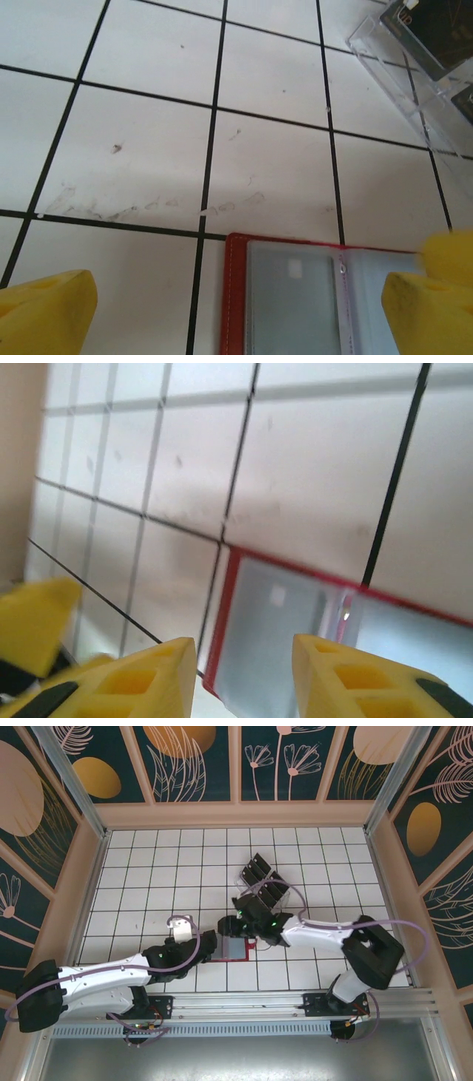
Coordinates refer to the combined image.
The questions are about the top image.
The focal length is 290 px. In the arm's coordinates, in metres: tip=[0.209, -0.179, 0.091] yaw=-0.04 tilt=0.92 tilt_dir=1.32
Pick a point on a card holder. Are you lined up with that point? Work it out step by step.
Card holder: pixel (295, 296)
Where the gripper would land, going straight down: (199, 297)
Error right in the image ≈ 0.060 m
Error up in the image ≈ 0.001 m
Image right, in the arm's axes = (cos(yaw), sin(yaw)) = (cos(-0.04), sin(-0.04)) = (0.999, -0.040)
Image up, in the arm's axes = (-sin(yaw), cos(yaw)) = (0.040, 0.999)
Move = error right · image right + error up · image up = 0.060 · (0.999, -0.040) + 0.001 · (0.040, 0.999) = (0.060, -0.001) m
New position = tip + move = (0.209, -0.179) + (0.060, -0.001) = (0.269, -0.180) m
Length of the move = √(0.060² + (-0.001)²) = 0.060 m
Lined up (within 0.02 m)? 0.060 ≥ 0.02, so no
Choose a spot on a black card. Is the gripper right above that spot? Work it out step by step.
Black card: pixel (443, 22)
Where the gripper would land, going straight down: (199, 297)
Error right in the image ≈ 0.198 m
Error up in the image ≈ 0.226 m
Image right, in the arm's axes = (cos(yaw), sin(yaw)) = (cos(-0.04), sin(-0.04)) = (0.999, -0.040)
Image up, in the arm's axes = (-sin(yaw), cos(yaw)) = (0.040, 0.999)
Move = error right · image right + error up · image up = 0.198 · (0.999, -0.040) + 0.226 · (0.040, 0.999) = (0.207, 0.218) m
New position = tip + move = (0.209, -0.179) + (0.207, 0.218) = (0.416, 0.039) m
Length of the move = √(0.207² + 0.218²) = 0.301 m
Lined up (within 0.02 m)? 0.301 ≥ 0.02, so no
